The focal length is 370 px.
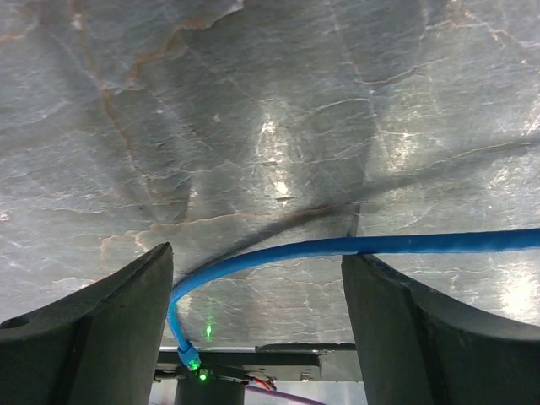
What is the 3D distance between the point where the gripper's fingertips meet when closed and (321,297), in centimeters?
6.9

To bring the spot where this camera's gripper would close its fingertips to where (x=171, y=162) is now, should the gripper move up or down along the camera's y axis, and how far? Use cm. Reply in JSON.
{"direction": "up", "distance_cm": 3.1}

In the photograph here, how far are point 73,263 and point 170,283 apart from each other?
2.61 inches

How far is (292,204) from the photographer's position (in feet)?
0.416

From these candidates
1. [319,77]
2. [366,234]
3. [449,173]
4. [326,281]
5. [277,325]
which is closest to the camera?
[319,77]

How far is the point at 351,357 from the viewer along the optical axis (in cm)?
30.6

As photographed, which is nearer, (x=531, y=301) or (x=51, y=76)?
(x=51, y=76)

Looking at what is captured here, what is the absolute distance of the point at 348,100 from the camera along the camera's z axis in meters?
0.089

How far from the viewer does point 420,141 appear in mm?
100

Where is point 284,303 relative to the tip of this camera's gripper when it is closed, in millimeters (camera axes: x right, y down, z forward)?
(14, 39, 60)

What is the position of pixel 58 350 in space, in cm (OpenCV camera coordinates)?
(-3.7, 2.6, 6.3)

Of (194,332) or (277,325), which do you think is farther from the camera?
(194,332)

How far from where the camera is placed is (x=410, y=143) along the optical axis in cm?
10.1

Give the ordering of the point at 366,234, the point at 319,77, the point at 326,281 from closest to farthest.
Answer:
the point at 319,77 → the point at 366,234 → the point at 326,281

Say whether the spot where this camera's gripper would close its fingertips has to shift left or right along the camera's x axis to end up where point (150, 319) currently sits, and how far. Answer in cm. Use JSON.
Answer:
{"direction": "left", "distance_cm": 3.3}

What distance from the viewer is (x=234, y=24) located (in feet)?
0.244

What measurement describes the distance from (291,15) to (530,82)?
0.056 m

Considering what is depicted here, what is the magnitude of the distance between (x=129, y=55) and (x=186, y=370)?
0.989ft

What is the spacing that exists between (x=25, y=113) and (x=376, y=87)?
0.091m

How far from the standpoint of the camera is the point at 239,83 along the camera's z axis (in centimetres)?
8.6

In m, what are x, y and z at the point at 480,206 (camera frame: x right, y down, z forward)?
(0.071, 0.001, 0.124)

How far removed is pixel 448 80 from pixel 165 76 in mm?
65

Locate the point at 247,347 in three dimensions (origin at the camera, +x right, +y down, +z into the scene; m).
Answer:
(-0.019, 0.120, 0.301)

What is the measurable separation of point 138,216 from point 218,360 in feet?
0.721

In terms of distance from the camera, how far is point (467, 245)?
116 mm

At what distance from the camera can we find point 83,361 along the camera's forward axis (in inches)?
2.83

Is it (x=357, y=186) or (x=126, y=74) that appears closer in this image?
(x=126, y=74)
